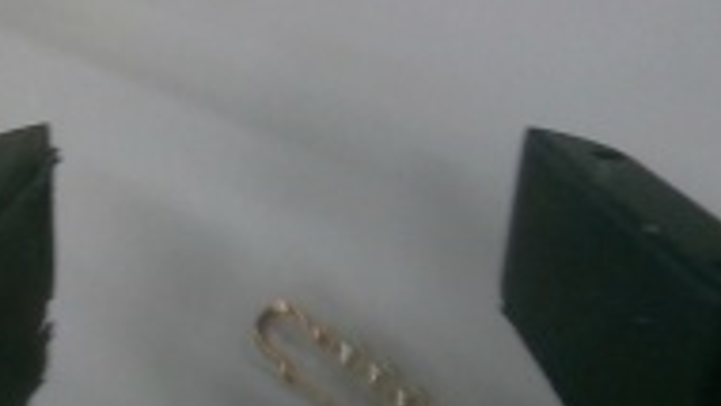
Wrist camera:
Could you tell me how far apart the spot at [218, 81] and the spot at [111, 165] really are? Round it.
1 in
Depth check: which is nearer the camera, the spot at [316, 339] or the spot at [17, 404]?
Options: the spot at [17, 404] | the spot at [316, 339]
the spot at [17, 404]
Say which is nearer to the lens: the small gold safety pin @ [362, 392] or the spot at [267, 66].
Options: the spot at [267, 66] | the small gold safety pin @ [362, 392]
the small gold safety pin @ [362, 392]
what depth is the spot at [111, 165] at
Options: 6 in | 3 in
6 in
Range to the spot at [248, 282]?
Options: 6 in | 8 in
6 in
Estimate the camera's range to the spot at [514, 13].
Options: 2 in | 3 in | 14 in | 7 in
7 in
